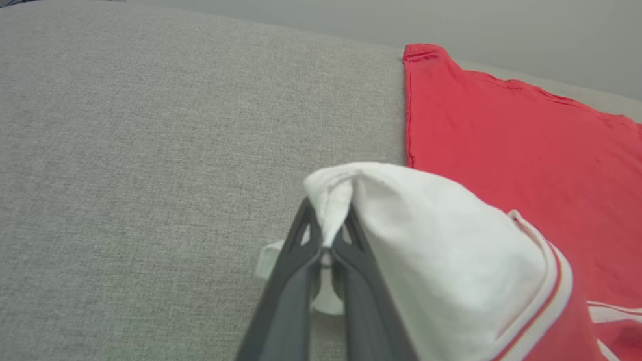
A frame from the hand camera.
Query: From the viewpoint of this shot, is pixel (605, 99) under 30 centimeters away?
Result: Nope
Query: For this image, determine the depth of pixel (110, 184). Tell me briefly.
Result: 18.0 centimeters from the camera.
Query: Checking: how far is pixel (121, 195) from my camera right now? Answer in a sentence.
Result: It's 17.7 centimeters away.
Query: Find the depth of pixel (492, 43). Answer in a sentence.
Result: The depth is 62.0 centimeters.
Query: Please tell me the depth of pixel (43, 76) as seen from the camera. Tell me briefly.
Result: Around 23.3 centimeters.
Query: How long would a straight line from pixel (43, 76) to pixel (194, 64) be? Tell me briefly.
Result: Around 11.4 centimeters, point to point.
